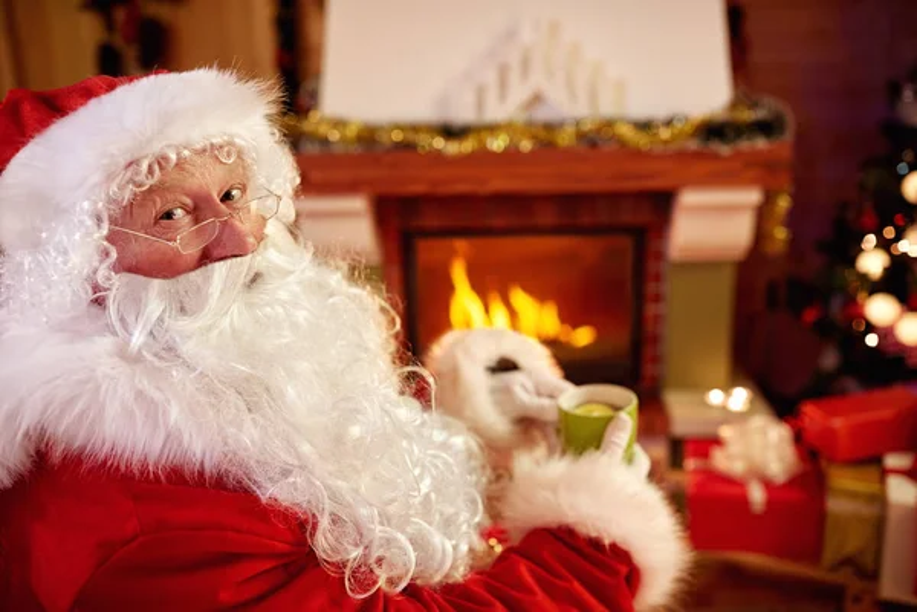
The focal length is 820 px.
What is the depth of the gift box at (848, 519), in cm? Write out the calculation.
Edge pixels: (866, 461), (863, 577)
Real size ≈ 26.9 cm
Size in the image = sqrt((866 - 863)^2 + (577 - 461)^2) = 116 px
Depth = focal length * real size / size in the image = 820 * 26.9 / 116 = 190.2 cm
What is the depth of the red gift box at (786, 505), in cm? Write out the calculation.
Edge pixels: (685, 503), (825, 503)
Real size ≈ 33.0 cm
Size in the image = 825 - 685 = 140 px
Depth = focal length * real size / size in the image = 820 * 33.0 / 140 = 193.3 cm
